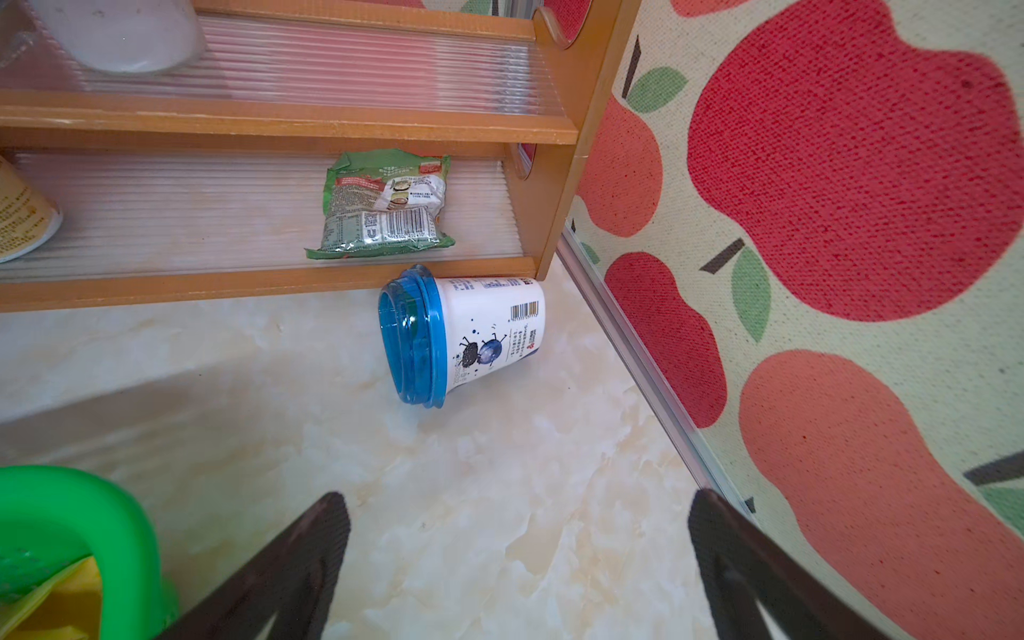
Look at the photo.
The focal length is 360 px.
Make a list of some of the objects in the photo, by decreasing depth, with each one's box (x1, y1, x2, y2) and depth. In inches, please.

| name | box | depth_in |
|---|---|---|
| wooden shelf rack | [0, 0, 638, 311] | 14.0 |
| green snack packet | [306, 149, 454, 259] | 13.4 |
| white plastic container | [379, 265, 546, 407] | 9.1 |

